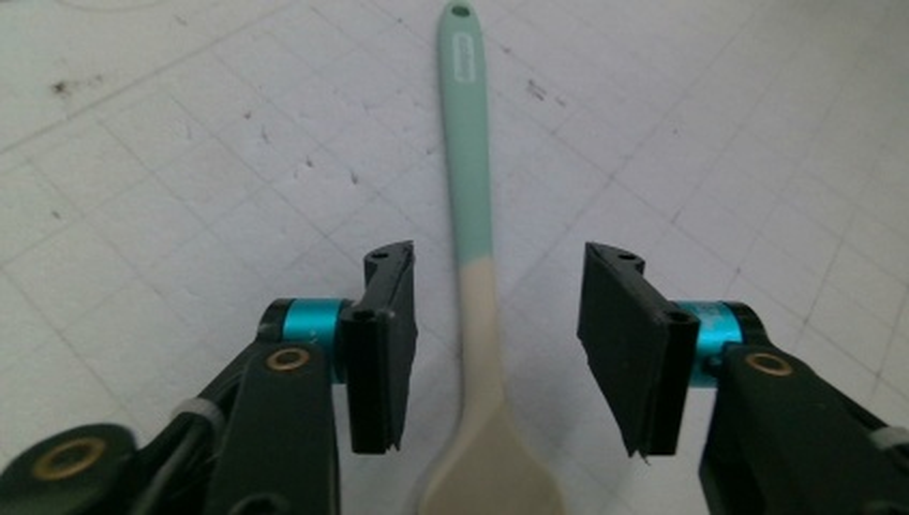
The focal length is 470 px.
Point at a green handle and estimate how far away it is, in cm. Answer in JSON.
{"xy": [462, 59], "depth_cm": 15.7}
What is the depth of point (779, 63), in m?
0.19
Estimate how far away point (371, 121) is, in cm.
14.5
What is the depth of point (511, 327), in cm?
12.2
